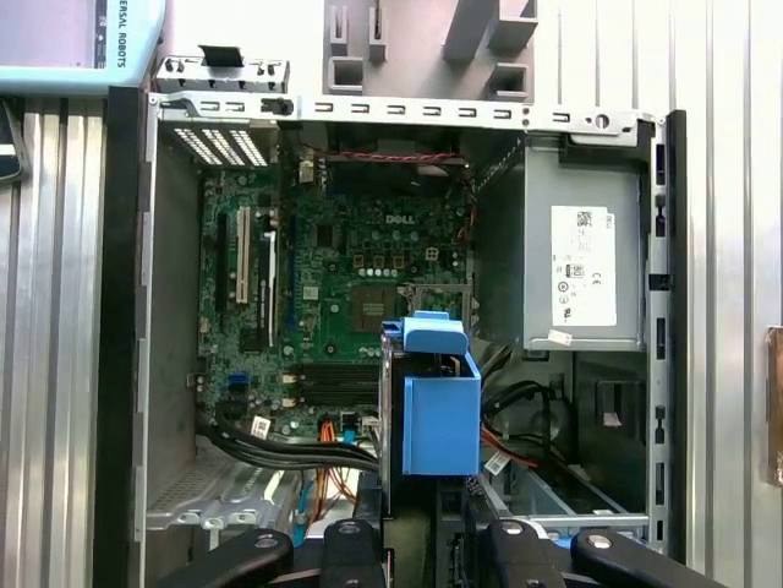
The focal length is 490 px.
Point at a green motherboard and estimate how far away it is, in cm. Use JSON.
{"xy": [316, 254], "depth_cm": 44.6}
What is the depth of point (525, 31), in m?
0.445
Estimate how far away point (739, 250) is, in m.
0.485
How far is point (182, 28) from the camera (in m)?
0.459
